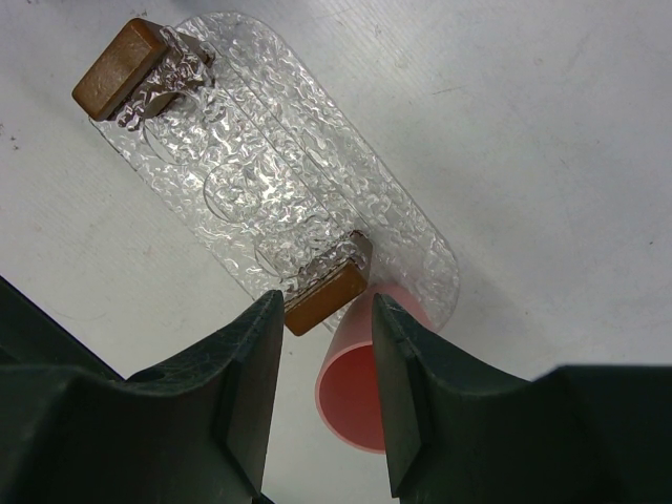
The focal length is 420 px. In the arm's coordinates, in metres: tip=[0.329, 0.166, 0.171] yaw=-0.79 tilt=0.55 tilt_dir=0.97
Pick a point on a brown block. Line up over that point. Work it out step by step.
Brown block: at (137, 49)
Spot straight below the gripper: (354, 203)
Gap right in the picture ≈ -0.110 m
Gap up in the picture ≈ 0.095 m
Picture right, in the arm's axes = (cos(yaw), sin(yaw)) = (cos(-0.79), sin(-0.79)) = (0.704, -0.710)
Picture up, in the arm's axes = (-sin(yaw), cos(yaw)) = (0.710, 0.704)
Move = gap right * picture right + gap up * picture up = -0.110 * (0.704, -0.710) + 0.095 * (0.710, 0.704) = (-0.010, 0.145) m
New position = tip + move = (0.329, 0.166) + (-0.010, 0.145) = (0.319, 0.311) m
Distance to move = sqrt((-0.010)^2 + 0.145^2) = 0.145 m
Lined up to begin with (within 0.02 m)? 0.145 >= 0.02, so no
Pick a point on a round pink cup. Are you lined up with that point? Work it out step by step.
Round pink cup: at (347, 387)
Spot straight below the gripper: (354, 203)
Gap right in the picture ≈ 0.003 m
Gap up in the picture ≈ -0.103 m
Picture right, in the arm's axes = (cos(yaw), sin(yaw)) = (cos(-0.79), sin(-0.79)) = (0.704, -0.710)
Picture up, in the arm's axes = (-sin(yaw), cos(yaw)) = (0.710, 0.704)
Move = gap right * picture right + gap up * picture up = 0.003 * (0.704, -0.710) + (-0.103) * (0.710, 0.704) = (-0.071, -0.075) m
New position = tip + move = (0.329, 0.166) + (-0.071, -0.075) = (0.258, 0.091) m
Distance to move = sqrt((-0.071)^2 + (-0.075)^2) = 0.103 m
Lined up (within 0.02 m)? 0.103 >= 0.02, so no
